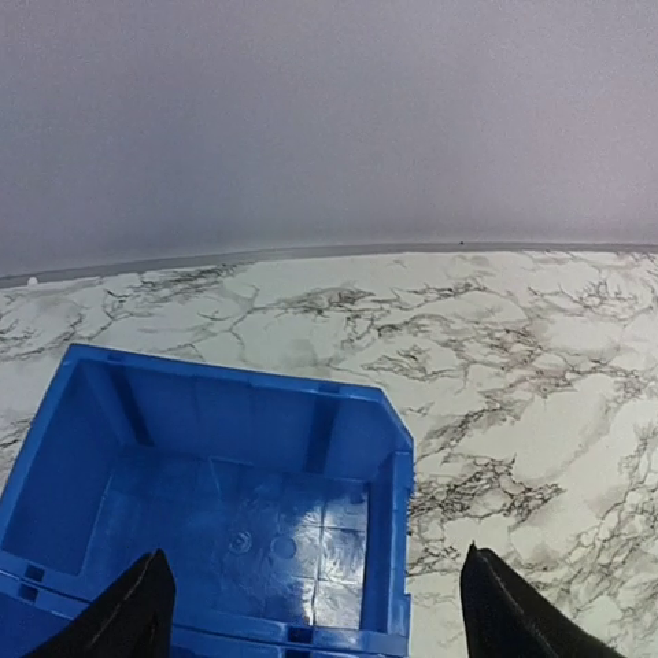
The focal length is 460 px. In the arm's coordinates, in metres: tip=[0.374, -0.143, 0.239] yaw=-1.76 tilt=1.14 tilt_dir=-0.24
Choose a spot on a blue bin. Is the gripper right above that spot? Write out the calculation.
Blue bin: pixel (269, 483)
Where the gripper would land: (292, 626)
Offset right in the image: about -0.014 m
Offset up in the image: about 0.120 m
Image right, in the arm's axes = (cos(yaw), sin(yaw)) = (cos(-1.76), sin(-1.76)) = (-0.188, -0.982)
Image up, in the arm's axes = (-sin(yaw), cos(yaw)) = (0.982, -0.188)
Move = offset right * image right + offset up * image up = -0.014 * (-0.188, -0.982) + 0.120 * (0.982, -0.188) = (0.120, -0.009) m
Goal = tip + move = (0.374, -0.143) + (0.120, -0.009) = (0.494, -0.152) m
Length of the move = sqrt(0.120^2 + (-0.009)^2) = 0.120 m
Lined up (within 0.02 m)? 0.120 >= 0.02, so no
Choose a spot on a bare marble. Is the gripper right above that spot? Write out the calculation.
Bare marble: pixel (565, 387)
Where the gripper would land: (292, 626)
Offset right in the image: about 0.284 m
Offset up in the image: about 0.219 m
Image right, in the arm's axes = (cos(yaw), sin(yaw)) = (cos(-1.76), sin(-1.76)) = (-0.188, -0.982)
Image up, in the arm's axes = (-sin(yaw), cos(yaw)) = (0.982, -0.188)
Move = offset right * image right + offset up * image up = 0.284 * (-0.188, -0.982) + 0.219 * (0.982, -0.188) = (0.162, -0.320) m
Goal = tip + move = (0.374, -0.143) + (0.162, -0.320) = (0.536, -0.463) m
Length of the move = sqrt(0.162^2 + (-0.320)^2) = 0.359 m
Lined up (within 0.02 m)? 0.359 >= 0.02, so no
